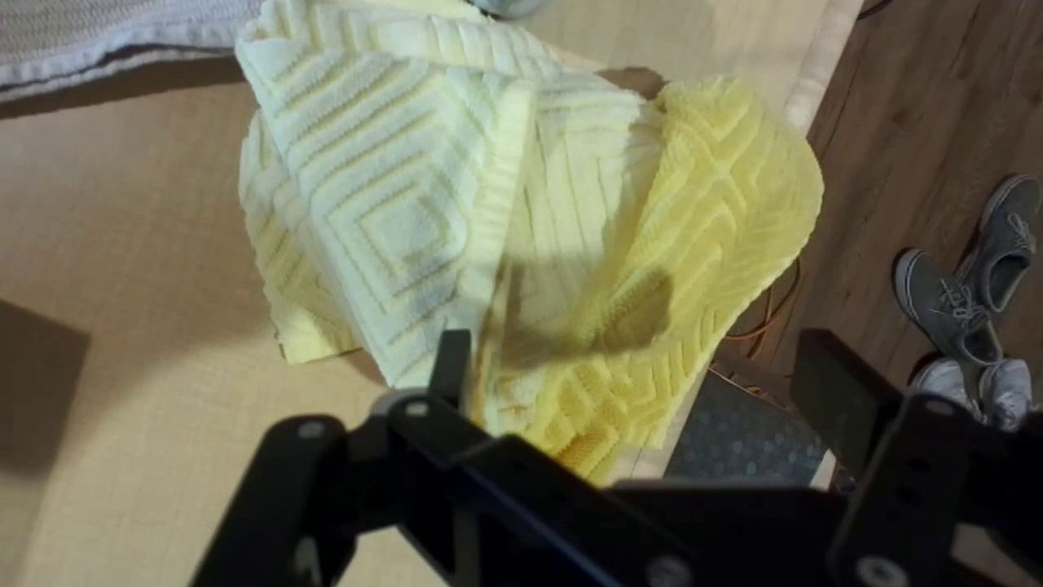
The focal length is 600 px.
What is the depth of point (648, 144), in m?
0.23
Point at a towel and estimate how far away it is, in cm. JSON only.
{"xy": [516, 205], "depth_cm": 19.5}
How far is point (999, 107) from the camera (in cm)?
122.4
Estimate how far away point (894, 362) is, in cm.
129.0
